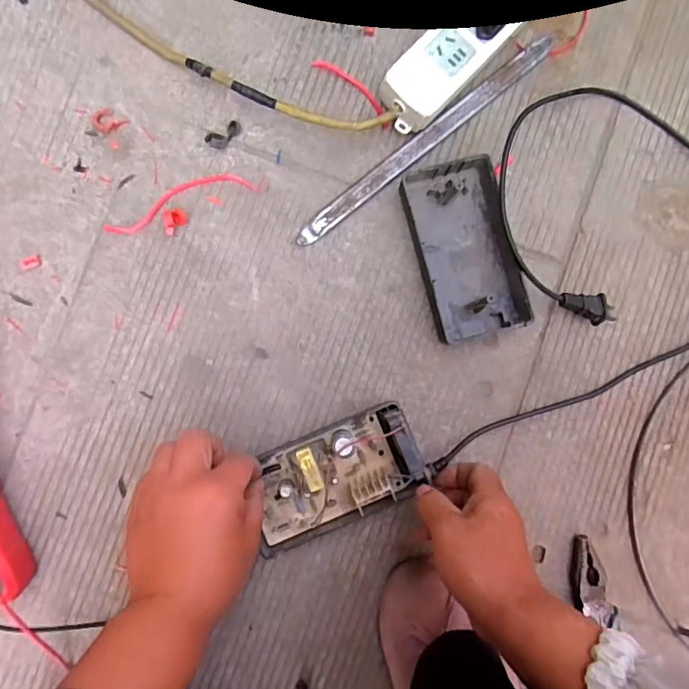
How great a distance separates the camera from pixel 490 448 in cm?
46.9

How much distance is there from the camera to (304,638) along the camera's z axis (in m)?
0.451

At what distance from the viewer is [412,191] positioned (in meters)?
0.468

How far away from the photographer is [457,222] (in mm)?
472

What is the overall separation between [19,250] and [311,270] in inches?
9.79

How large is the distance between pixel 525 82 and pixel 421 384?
0.961 ft

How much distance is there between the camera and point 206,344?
457 millimetres

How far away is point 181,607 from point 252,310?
0.780 ft

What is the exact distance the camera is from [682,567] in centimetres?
47.1

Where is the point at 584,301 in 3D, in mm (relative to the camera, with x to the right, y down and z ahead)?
(209, -37, 456)

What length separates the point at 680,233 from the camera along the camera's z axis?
48.6cm

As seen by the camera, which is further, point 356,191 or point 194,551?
point 356,191

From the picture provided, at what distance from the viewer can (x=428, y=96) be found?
1.452 ft

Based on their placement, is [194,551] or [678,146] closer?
[194,551]

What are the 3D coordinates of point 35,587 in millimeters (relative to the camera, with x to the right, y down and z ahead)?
(-257, 203, 437)

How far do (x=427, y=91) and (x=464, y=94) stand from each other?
0.052 meters

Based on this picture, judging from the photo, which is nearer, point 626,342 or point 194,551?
point 194,551

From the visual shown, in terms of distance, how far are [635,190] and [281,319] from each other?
347 millimetres

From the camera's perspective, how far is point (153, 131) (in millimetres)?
460

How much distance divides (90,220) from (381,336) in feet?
0.891

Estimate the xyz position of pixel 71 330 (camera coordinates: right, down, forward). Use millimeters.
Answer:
(-233, -12, 449)
